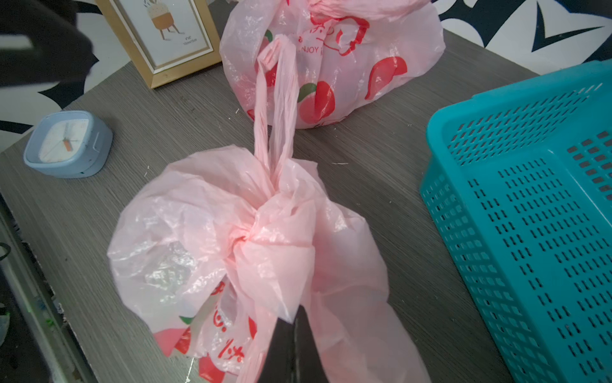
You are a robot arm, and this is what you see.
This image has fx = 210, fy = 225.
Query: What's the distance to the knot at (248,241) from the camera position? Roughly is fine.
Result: 10 cm
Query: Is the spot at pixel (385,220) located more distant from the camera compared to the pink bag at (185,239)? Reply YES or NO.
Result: YES
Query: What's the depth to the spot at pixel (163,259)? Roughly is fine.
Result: 12 cm
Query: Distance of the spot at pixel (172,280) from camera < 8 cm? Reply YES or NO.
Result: NO
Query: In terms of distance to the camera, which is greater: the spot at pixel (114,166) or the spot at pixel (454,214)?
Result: the spot at pixel (114,166)
